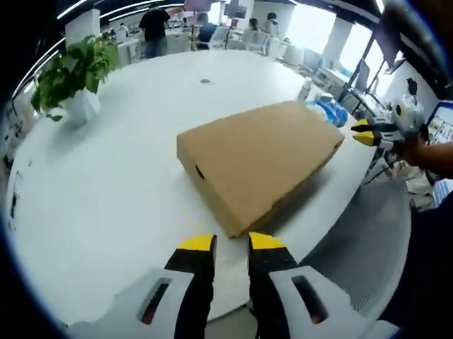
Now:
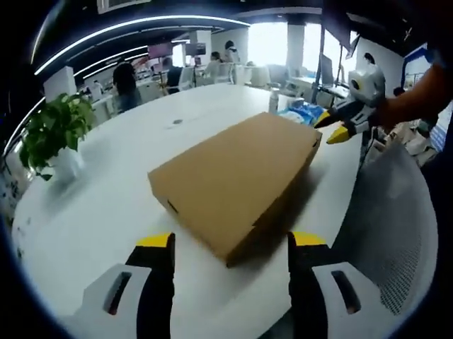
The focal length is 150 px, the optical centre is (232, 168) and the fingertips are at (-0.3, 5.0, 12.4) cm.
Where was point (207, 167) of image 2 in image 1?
[236, 144]
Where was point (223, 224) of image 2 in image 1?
[243, 203]
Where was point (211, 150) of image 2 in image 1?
[242, 128]
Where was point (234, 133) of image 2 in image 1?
[265, 115]
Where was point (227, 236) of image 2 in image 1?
[245, 213]
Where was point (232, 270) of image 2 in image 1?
[232, 242]
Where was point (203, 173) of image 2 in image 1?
[232, 149]
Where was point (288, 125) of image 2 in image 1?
[314, 123]
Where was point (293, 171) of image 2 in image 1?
[310, 167]
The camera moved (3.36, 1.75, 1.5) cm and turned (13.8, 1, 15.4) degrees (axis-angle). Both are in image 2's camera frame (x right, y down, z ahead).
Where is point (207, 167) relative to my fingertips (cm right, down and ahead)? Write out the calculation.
In image 1: (236, 144)
Lens distortion: small
Corrected for the turn = (236, 144) rotated by (-13.8, -1, -15.4) degrees = (232, 180)
Disparity in x = 232 - 207 = 25 px
Pixels from centre = 232 - 232 = 0 px
Depth = (focal length × move right - pixels from centre × move ahead) / disparity = (150 × 3.36 - 0 × 1.5) / 25 = (504 - 0) / 25 = 504 / 25 = 20.2 cm
Right of the camera = (x - centre x) × depth / focal length = (207 - 232) × 20.2 / 150 = -3.4 cm
Down from the camera = (y - centre y) × depth / focal length = (167 - 168) × 20.2 / 150 = -0.1 cm
Offset = (right, down, depth) - fingertips = (-3.4, -0.1, 20.2) - (-0.3, 5.0, 12.4) = (-3.1, -5.1, 7.8) cm
Is that point where the fingertips would close? no
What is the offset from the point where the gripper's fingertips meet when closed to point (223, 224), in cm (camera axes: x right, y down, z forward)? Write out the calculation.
In image 1: (243, 203)
Lens distortion: small
Corrected for the turn = (243, 203) rotated by (-13.8, -1, -15.4) degrees = (256, 239)
Disparity in x = 256 - 223 = 33 px
Pixels from centre = 256 - 232 = 24 px
Depth = (focal length × move right - pixels from centre × move ahead) / disparity = (150 × 3.36 - 24 × 1.5) / 33 = (504 - 36) / 33 = 468 / 33 = 14.2 cm
Right of the camera ≈ -0.9 cm
Down from the camera ≈ 5.6 cm
Offset = (right, down, depth) - fingertips = (-0.9, 5.6, 14.2) - (-0.3, 5.0, 12.4) = (-0.6, 0.6, 1.8) cm
Is that point where the fingertips would close? no
